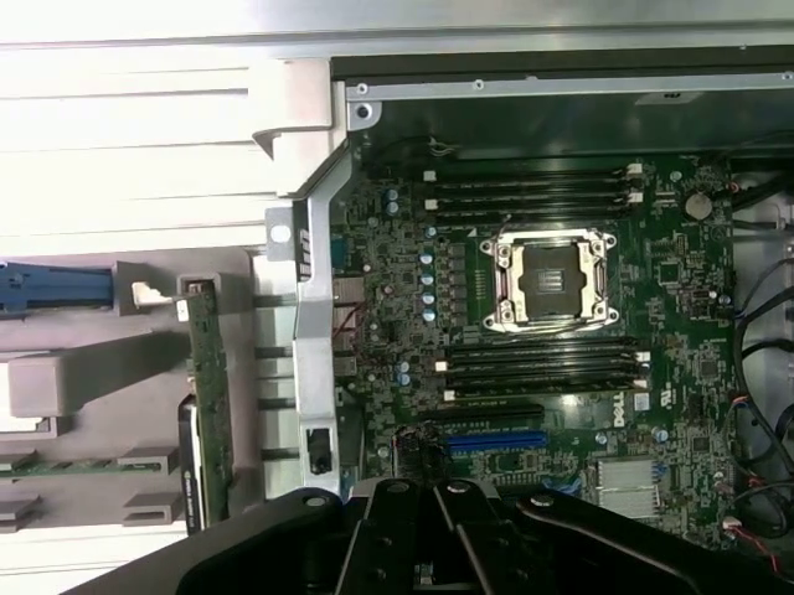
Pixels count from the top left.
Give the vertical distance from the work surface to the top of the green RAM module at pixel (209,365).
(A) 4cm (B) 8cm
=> B
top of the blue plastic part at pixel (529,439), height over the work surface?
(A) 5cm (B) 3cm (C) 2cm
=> C
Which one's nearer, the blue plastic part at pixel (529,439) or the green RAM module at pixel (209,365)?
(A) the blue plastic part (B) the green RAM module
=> B
